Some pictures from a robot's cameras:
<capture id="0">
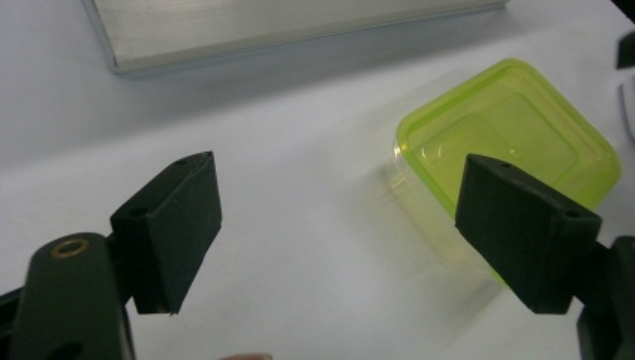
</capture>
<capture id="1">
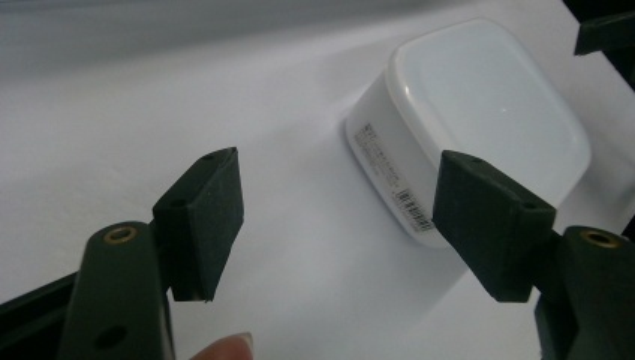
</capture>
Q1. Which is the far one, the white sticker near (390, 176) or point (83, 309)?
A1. My answer is the white sticker near (390, 176).

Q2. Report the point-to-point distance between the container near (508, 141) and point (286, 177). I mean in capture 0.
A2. It comes to 14.7 centimeters.

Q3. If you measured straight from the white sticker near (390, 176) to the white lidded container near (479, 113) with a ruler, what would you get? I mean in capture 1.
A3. Around 5.6 centimeters, point to point.

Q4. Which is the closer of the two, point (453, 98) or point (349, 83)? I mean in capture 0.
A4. It looks like point (453, 98) is nearer.

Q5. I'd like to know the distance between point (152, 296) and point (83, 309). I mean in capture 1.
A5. About 1.0 centimeters apart.

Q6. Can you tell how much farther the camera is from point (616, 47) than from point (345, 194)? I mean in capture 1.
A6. Depth difference is 4.5 centimeters.

